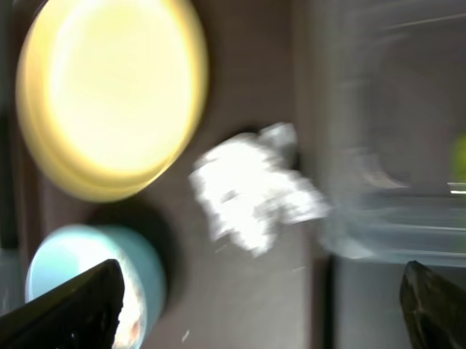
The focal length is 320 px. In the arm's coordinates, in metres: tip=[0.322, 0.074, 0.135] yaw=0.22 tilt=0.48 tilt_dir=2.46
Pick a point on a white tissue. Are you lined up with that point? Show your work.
White tissue: pixel (253, 194)
Where the gripper would land: (317, 212)
Gap right in the image: about -0.041 m
Gap up in the image: about 0.012 m
Image right, in the arm's axes = (cos(yaw), sin(yaw)) = (cos(0.22), sin(0.22)) = (0.976, 0.218)
Image up, in the arm's axes = (-sin(yaw), cos(yaw)) = (-0.218, 0.976)
Move = gap right * image right + gap up * image up = -0.041 * (0.976, 0.218) + 0.012 * (-0.218, 0.976) = (-0.043, 0.003) m
Target = tip + move = (0.322, 0.074) + (-0.043, 0.003) = (0.279, 0.077) m
Distance to move = sqrt((-0.043)^2 + 0.003^2) = 0.043 m
Lined up (within 0.02 m)? 0.043 >= 0.02, so no
